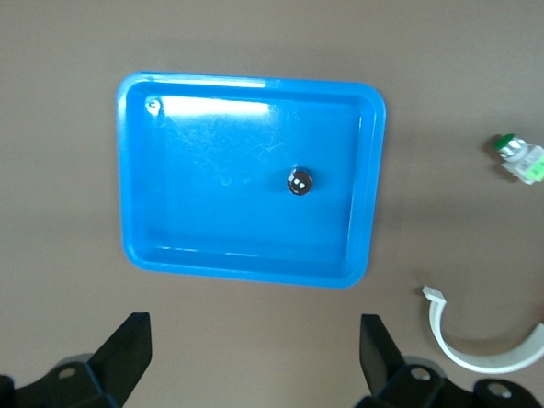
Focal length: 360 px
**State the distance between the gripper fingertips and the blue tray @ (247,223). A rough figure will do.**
Around 336 millimetres, I'd say.

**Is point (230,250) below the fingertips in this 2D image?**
No.

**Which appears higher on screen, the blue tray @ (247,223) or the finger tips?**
The blue tray @ (247,223) is higher in the picture.

